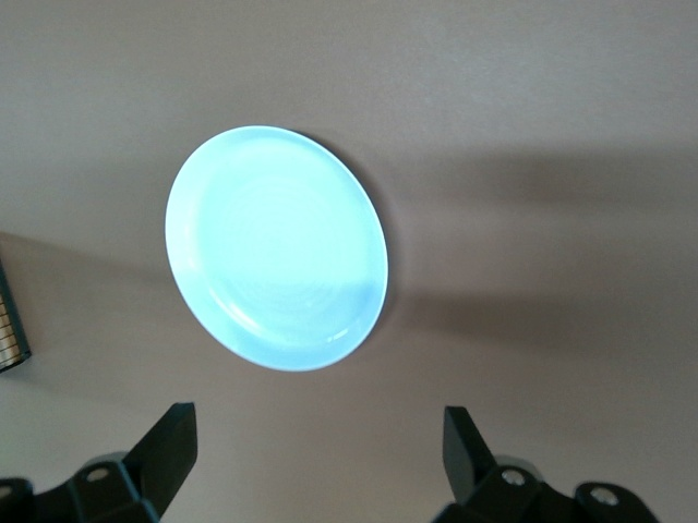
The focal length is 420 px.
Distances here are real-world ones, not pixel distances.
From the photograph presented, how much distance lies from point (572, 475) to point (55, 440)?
588 millimetres

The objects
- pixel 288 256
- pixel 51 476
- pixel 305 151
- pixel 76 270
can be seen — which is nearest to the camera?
pixel 305 151

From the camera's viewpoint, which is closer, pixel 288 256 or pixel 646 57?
pixel 646 57

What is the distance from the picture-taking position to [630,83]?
0.714ft

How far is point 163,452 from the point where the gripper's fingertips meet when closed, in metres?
0.061

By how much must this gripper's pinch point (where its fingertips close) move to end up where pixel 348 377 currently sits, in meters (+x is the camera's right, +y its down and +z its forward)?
(0.008, 0.032, 0.174)

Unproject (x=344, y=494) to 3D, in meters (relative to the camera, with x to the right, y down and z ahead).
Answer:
(-0.007, 0.208, 0.377)

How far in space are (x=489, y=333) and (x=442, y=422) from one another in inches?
3.28

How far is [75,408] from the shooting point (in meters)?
0.493

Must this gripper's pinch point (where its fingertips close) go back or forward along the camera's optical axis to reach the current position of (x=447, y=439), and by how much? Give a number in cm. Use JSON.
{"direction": "back", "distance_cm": 2.4}

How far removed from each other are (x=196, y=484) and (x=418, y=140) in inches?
16.66

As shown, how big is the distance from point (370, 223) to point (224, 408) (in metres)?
0.242

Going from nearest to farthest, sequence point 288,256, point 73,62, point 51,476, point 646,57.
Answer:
1. point 646,57
2. point 288,256
3. point 73,62
4. point 51,476

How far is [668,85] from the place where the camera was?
8.37 inches

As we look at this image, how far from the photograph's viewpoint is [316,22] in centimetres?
26.5

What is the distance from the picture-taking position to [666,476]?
0.886ft

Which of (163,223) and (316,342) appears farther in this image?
(163,223)

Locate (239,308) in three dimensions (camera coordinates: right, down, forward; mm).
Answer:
(-94, 38, 353)

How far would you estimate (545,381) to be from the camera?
0.919 ft

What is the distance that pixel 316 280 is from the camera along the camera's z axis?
0.316m

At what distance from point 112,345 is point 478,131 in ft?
1.333

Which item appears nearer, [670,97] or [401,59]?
[670,97]

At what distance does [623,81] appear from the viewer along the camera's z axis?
0.218 metres

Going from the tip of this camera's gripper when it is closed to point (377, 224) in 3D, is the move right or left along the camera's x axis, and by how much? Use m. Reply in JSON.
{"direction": "right", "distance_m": 0.028}

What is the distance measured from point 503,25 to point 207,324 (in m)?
0.301

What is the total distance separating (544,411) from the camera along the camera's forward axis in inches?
11.27

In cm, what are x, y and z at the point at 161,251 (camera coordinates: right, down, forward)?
(-16.8, -1.1, 37.1)
